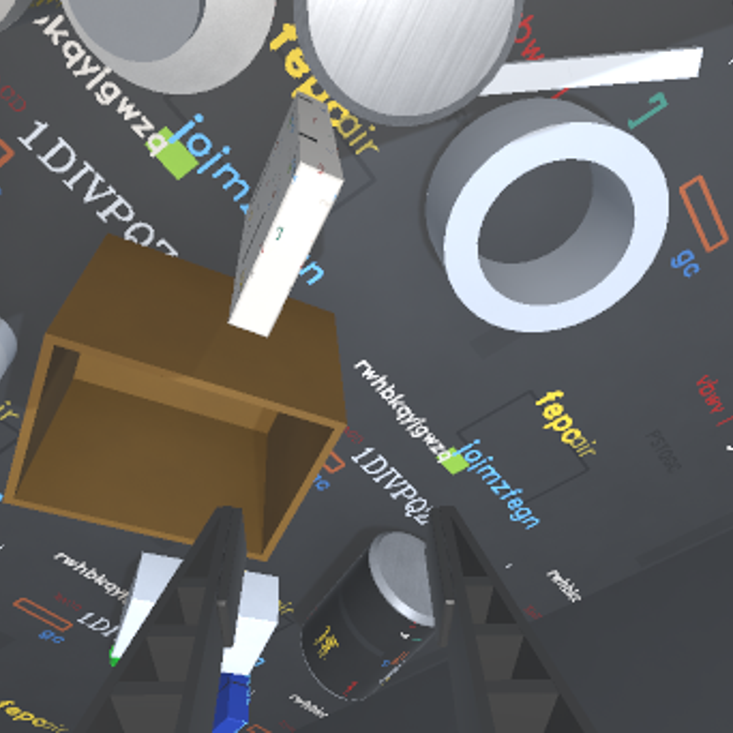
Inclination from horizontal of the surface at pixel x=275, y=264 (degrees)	0°
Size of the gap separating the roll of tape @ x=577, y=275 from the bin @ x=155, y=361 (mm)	69 millimeters
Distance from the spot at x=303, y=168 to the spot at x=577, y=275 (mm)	186 millimeters
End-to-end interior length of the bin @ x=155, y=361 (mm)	124 millimeters
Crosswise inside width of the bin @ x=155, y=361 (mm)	94 millimeters
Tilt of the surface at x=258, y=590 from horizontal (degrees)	90°
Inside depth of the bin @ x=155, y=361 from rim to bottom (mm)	94 millimeters
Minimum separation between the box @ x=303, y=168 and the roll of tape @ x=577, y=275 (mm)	64 millimeters
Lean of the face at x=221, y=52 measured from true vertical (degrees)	32°
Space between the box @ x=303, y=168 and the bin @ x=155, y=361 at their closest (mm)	40 millimeters
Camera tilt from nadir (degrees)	37°
